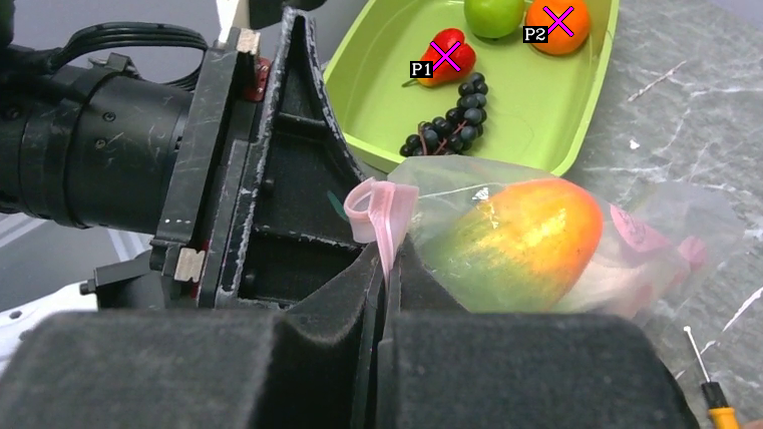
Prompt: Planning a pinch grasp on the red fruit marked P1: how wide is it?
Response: 5.9 cm.

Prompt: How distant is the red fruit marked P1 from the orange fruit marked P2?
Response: 14.6 cm.

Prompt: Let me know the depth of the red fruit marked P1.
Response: 52.0 cm.

